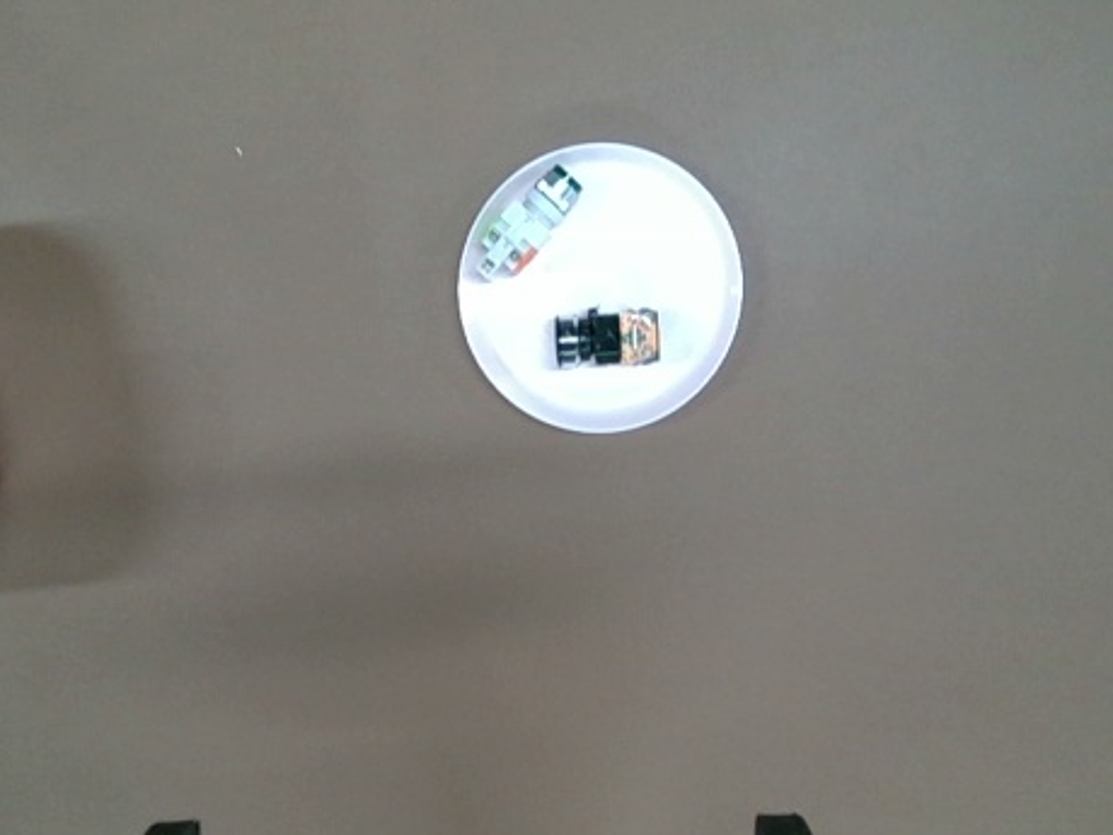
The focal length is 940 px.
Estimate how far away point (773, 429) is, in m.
0.636
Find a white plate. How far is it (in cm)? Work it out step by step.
Location: (644, 238)
Edge pixels: (600, 144), (600, 432)
Size in the image = 432 − 144 = 288 px
True size ≈ 18.4 cm
Depth = focal length × true size / size in the image = 940 × 18.4 / 288 = 60.1 cm
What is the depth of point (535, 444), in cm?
64.9
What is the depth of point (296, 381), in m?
0.651
